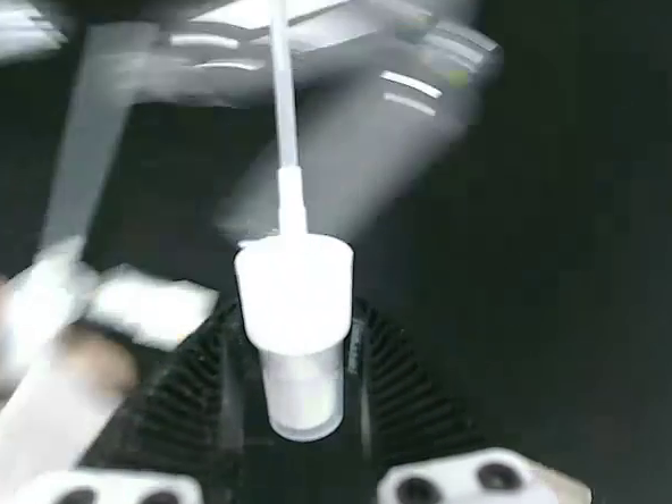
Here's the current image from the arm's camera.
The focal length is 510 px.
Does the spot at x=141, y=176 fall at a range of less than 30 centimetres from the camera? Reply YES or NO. YES
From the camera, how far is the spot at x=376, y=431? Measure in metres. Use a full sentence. In camera coordinates, the spot at x=376, y=431 has a depth of 0.090 metres.
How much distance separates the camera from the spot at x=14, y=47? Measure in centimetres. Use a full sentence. The spot at x=14, y=47 has a depth from the camera of 18.2 centimetres.
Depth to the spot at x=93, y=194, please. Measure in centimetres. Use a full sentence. From the viewpoint of this photo, the spot at x=93, y=194 is 20.3 centimetres away.
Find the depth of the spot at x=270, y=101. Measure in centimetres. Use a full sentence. The spot at x=270, y=101 lies at roughly 20.7 centimetres from the camera.
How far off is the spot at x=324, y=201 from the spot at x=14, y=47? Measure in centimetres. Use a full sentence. Measured in 3D, the distance from the spot at x=14, y=47 to the spot at x=324, y=201 is 12.8 centimetres.
